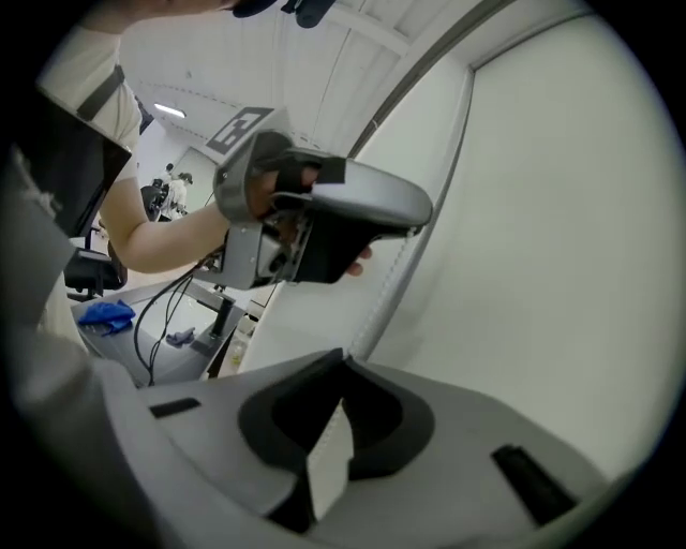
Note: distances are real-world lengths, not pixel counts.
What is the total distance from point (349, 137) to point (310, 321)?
195.7cm

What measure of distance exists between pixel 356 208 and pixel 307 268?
7.4cm

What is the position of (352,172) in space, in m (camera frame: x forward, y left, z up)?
(0.101, -0.006, 0.070)

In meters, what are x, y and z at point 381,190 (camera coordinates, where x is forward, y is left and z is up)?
(0.103, -0.026, 0.057)

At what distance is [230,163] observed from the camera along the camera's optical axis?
96mm

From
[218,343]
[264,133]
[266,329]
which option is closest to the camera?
[264,133]

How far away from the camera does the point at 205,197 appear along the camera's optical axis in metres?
3.184

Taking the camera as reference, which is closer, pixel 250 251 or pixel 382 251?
pixel 250 251

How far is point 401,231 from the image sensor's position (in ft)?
0.425

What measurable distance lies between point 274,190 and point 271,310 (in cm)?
13.0

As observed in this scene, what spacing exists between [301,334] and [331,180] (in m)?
0.170

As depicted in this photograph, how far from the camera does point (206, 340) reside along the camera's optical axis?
1.592 ft

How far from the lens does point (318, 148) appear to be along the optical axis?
6.665 feet

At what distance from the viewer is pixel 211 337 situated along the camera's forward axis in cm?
52.0

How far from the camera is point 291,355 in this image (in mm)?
187

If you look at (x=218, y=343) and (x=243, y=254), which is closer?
(x=243, y=254)

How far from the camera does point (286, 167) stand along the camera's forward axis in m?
0.110

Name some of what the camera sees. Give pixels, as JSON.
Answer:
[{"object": "bead chain", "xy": [385, 287]}, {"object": "blue cloth", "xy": [105, 314]}]
